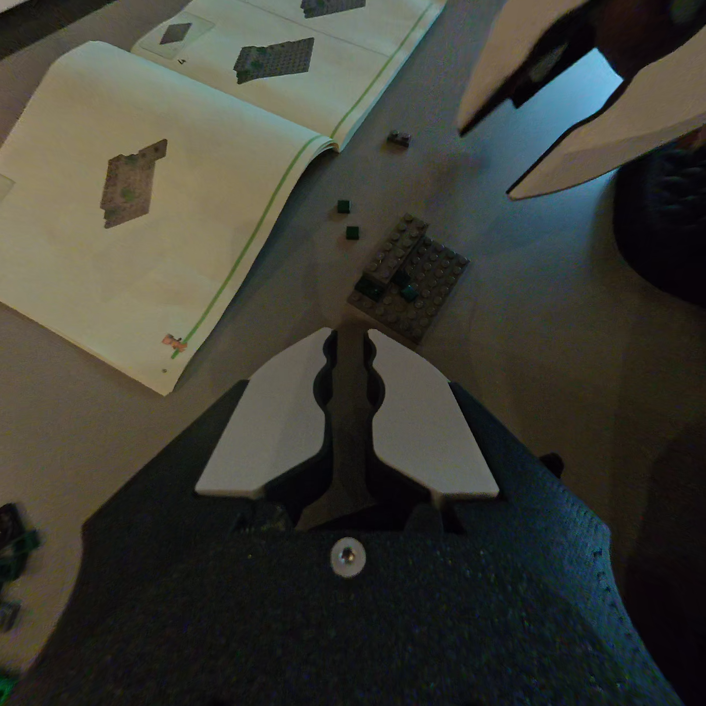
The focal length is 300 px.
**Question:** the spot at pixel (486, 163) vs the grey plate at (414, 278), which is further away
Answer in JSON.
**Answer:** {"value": "spot at pixel (486, 163)"}

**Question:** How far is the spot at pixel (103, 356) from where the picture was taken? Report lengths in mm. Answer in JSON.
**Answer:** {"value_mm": 159}

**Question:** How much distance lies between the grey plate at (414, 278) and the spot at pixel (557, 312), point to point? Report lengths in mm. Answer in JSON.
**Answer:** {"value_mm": 88}

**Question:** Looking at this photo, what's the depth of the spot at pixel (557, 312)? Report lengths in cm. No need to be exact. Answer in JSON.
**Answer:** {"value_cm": 18}

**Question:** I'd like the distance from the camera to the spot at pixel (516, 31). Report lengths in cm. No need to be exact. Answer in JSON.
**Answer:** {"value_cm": 10}

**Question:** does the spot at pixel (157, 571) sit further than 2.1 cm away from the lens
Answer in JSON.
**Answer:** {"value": true}

